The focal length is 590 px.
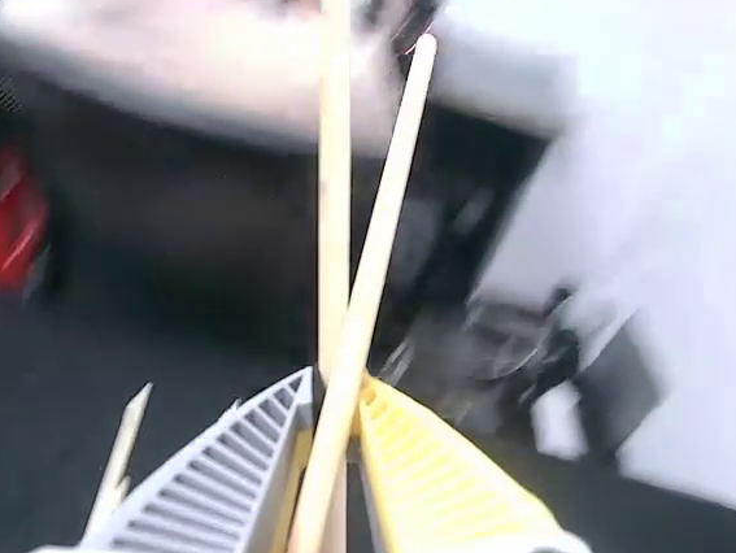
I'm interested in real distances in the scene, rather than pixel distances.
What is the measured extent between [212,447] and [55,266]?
0.616 meters

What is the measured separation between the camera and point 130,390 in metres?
0.488

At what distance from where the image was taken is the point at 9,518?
381mm

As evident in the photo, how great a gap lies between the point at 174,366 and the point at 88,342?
0.077m

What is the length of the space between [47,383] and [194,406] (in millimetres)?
116

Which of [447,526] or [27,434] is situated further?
[27,434]

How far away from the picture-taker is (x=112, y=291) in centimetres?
63.5

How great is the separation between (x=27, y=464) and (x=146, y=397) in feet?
0.319

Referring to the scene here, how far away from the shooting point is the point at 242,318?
2.147 feet

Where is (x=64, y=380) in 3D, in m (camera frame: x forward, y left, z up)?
(0.478, 0.247, -0.085)

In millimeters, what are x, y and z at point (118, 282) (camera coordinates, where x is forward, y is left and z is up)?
(627, 266, -6)

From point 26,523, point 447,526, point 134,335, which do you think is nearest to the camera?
point 447,526

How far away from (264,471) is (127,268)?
570mm

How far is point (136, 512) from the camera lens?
0.084 m

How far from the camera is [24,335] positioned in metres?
0.502

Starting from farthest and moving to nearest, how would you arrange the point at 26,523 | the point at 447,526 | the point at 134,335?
the point at 134,335
the point at 26,523
the point at 447,526

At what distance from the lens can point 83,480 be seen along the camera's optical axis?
0.415 m

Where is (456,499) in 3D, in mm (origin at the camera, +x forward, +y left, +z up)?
(92, -14, -34)

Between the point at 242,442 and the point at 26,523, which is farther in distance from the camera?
the point at 26,523

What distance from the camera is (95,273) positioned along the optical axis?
2.045 feet

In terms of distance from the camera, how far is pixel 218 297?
63.5cm

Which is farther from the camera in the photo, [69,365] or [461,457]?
[69,365]

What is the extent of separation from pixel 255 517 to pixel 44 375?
1.519 ft
